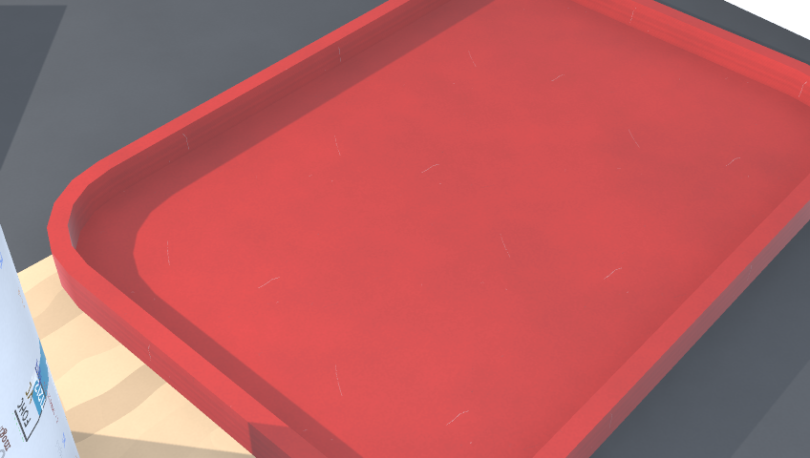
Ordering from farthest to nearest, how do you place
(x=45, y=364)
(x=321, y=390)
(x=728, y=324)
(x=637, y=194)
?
1. (x=637, y=194)
2. (x=728, y=324)
3. (x=321, y=390)
4. (x=45, y=364)

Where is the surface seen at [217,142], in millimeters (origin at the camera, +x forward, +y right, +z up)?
(373, -67, 31)

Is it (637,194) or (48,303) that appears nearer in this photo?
(48,303)

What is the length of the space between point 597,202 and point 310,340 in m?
0.112

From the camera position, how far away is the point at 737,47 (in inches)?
15.92

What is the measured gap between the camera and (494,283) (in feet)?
1.060

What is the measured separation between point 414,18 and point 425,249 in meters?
0.137

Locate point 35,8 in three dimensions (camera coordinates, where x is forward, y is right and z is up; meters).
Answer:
(0.448, -0.159, 0.095)

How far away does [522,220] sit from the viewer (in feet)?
1.131

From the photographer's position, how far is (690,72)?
1.345ft

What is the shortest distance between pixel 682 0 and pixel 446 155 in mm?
159

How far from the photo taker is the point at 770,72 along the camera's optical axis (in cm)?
40.0

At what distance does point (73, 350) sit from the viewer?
0.305m

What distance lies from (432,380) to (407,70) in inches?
6.11

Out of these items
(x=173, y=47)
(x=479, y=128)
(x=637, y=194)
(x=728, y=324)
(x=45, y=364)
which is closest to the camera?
(x=45, y=364)

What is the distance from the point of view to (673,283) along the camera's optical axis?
0.324 m

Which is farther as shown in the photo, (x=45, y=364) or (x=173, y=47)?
(x=173, y=47)

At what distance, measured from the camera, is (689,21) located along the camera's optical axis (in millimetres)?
416

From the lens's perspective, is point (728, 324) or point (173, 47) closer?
point (728, 324)

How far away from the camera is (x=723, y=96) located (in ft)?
1.306

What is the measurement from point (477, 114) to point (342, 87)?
0.175 feet

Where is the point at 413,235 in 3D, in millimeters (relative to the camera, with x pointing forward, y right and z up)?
(339, 3, -2)

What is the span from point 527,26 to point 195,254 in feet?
0.595
